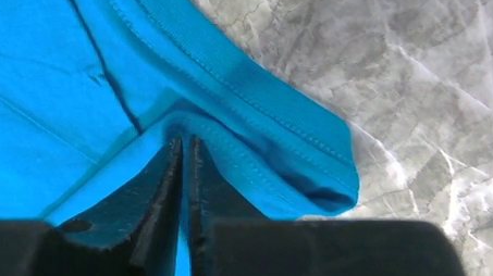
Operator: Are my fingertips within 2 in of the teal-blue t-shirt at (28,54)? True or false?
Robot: false
